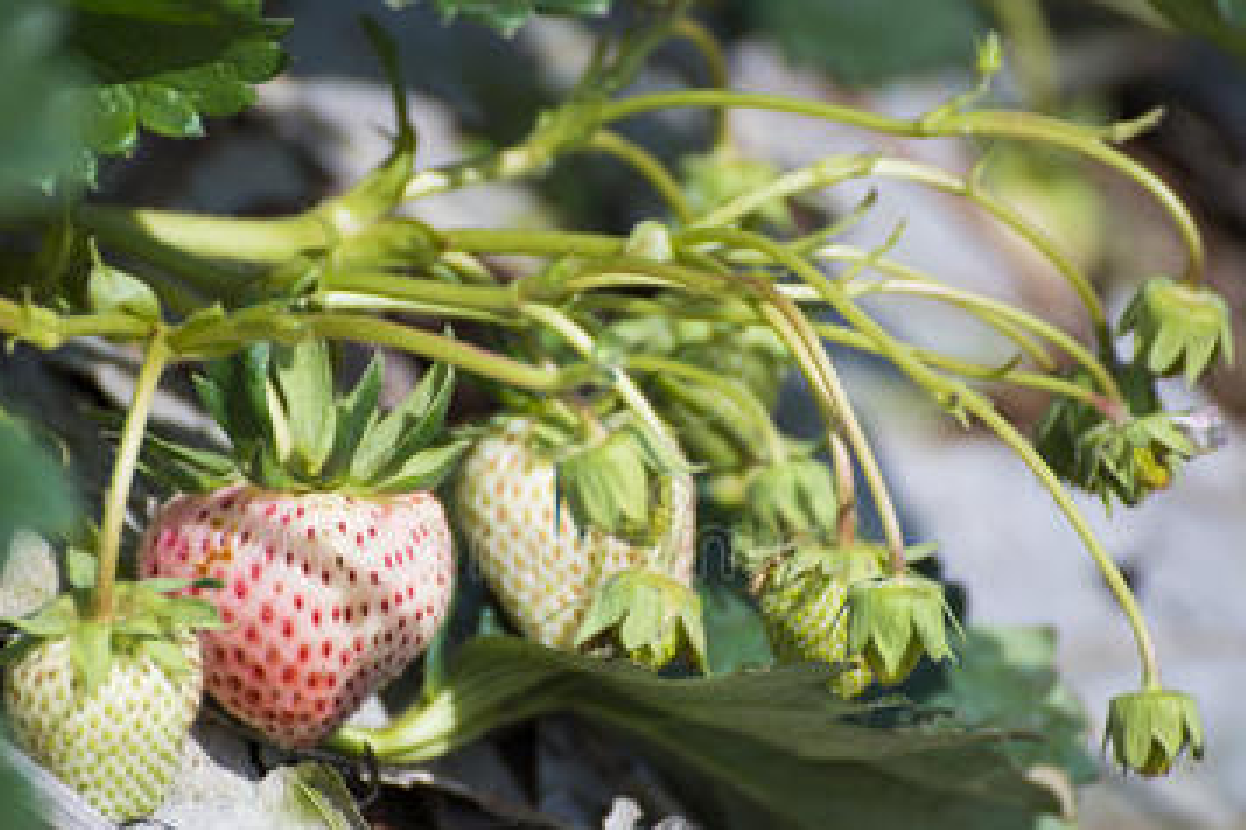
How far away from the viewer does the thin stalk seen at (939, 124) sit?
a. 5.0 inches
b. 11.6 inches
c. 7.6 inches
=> b
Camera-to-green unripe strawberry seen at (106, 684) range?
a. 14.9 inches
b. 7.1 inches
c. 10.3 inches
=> c
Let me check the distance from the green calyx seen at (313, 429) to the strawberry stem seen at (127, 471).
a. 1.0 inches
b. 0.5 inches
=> a
